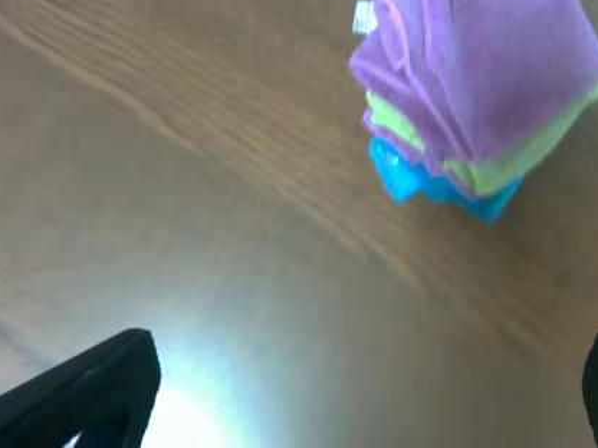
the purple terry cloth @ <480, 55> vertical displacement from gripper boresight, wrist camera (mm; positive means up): 24
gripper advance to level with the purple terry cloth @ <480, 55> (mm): 202
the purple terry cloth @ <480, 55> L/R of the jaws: right
